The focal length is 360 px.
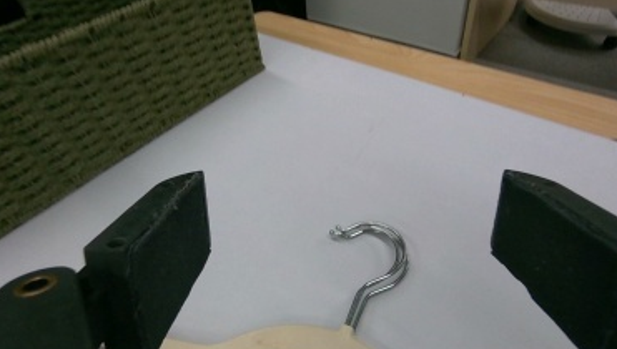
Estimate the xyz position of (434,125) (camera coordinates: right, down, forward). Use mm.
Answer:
(118, -46, 332)

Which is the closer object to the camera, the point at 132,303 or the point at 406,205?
the point at 132,303

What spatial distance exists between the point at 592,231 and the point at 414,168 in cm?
23.2

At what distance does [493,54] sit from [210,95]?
148.9 cm

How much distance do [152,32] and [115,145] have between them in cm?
10.7

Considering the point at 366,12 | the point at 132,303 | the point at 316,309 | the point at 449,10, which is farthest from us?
the point at 366,12

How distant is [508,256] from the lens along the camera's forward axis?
0.093 metres

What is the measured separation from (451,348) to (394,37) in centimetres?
148.7

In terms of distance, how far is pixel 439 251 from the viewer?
24.3 cm

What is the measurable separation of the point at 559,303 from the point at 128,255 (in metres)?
0.088

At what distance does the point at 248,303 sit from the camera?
9.25 inches

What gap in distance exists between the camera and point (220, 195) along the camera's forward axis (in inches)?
11.94

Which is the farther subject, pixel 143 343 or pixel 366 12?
pixel 366 12

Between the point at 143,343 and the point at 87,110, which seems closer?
the point at 143,343

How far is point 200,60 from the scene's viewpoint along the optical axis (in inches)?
14.36

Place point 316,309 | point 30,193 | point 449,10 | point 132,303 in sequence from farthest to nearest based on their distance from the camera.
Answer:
point 449,10, point 30,193, point 316,309, point 132,303

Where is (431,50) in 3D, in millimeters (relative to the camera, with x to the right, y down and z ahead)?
(503, -506, 1446)

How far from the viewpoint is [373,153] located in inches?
12.41

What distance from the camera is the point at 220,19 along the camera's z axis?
362mm

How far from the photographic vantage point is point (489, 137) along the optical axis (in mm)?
312

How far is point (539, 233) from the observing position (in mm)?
81

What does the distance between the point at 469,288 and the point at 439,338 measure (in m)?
0.038

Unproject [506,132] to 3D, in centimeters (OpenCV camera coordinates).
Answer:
(17.6, -3.8, 31.4)
